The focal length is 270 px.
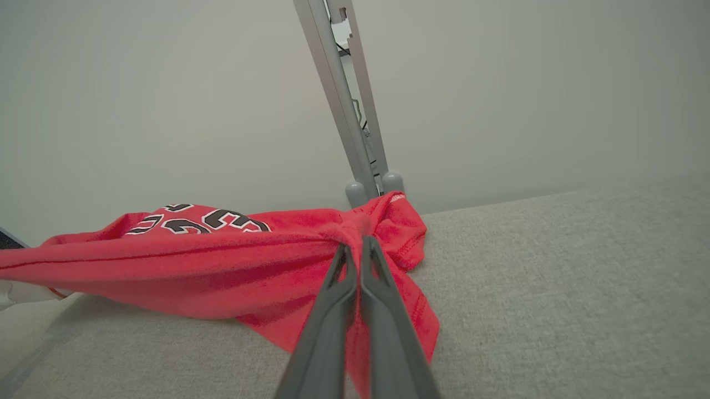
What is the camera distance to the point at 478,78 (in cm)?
34.2

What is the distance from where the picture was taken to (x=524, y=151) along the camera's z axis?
387 mm

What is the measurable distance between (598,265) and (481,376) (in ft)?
0.361

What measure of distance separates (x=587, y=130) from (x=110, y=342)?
0.610 meters

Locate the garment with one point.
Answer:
(194, 266)

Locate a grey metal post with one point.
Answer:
(346, 100)

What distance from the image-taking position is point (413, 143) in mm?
417

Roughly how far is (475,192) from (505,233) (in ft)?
0.775

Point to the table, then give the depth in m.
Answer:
[554, 288], 0.168 m

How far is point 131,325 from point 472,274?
308 millimetres

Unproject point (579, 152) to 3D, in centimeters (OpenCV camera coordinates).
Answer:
(32.8, -9.8, 38.3)

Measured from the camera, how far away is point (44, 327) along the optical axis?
291mm

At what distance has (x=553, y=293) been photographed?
0.544 feet

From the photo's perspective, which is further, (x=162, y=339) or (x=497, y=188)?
(x=497, y=188)

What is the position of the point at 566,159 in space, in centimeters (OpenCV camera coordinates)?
(31.4, -8.9, 39.1)

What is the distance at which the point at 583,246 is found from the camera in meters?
0.187

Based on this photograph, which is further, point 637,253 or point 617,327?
point 637,253

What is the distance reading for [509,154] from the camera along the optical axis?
0.392 metres

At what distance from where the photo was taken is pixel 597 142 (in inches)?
14.70

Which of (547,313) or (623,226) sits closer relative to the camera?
(547,313)
